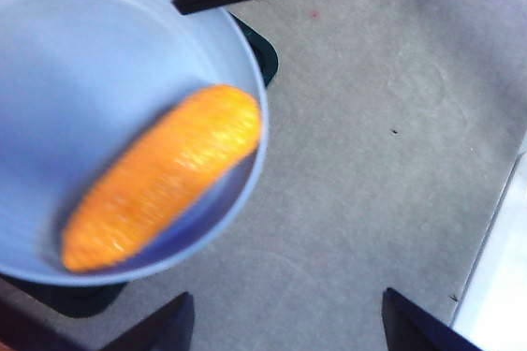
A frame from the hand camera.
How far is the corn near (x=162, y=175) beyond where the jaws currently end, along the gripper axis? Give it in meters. about 0.122 m
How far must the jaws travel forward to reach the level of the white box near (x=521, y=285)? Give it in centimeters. about 25.0 cm
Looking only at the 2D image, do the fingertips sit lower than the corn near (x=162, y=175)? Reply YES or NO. YES
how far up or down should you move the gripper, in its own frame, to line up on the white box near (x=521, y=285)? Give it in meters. 0.149 m down
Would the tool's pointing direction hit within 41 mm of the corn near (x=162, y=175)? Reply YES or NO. NO
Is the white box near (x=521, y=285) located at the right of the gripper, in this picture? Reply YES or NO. YES
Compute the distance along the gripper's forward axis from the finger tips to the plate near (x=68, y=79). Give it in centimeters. about 14.0 cm
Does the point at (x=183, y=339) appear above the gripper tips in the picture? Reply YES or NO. NO
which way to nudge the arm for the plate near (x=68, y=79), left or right left
